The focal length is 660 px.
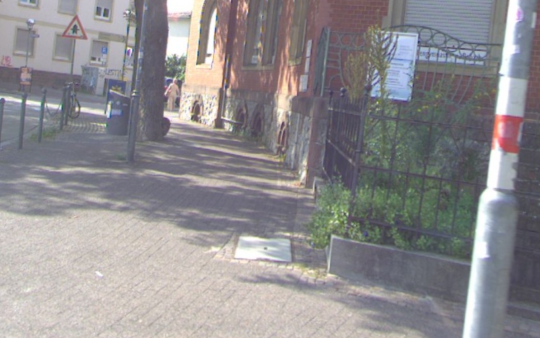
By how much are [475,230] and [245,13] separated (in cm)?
1582

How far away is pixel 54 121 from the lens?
18.4m

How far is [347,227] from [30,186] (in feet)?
14.5

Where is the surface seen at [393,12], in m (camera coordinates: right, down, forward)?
(2.06, -2.53, 11.05)

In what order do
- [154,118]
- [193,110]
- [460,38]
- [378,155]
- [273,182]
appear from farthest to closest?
[193,110]
[154,118]
[460,38]
[273,182]
[378,155]

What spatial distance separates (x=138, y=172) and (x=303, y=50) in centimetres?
582

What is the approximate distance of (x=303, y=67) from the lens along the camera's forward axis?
41.4ft

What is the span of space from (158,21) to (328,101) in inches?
239

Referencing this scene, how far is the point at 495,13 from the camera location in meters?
10.5

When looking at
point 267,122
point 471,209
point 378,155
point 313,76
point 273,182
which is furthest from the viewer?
point 267,122

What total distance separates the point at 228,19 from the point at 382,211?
17427 mm

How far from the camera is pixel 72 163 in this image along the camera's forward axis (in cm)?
1041

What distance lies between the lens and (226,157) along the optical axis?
42.3ft

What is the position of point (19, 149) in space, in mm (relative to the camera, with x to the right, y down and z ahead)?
(-4411, -330, 11500)

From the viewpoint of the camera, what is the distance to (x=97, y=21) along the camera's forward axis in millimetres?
44574

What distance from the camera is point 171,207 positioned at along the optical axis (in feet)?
25.1

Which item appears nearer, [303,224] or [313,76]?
[303,224]

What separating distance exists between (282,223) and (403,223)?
205 cm

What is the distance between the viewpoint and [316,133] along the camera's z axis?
973cm

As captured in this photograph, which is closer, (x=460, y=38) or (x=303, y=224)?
(x=303, y=224)

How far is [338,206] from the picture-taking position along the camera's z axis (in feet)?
19.7

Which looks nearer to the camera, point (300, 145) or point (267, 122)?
point (300, 145)

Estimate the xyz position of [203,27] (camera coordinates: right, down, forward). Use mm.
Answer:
(-2524, -5148, 24670)
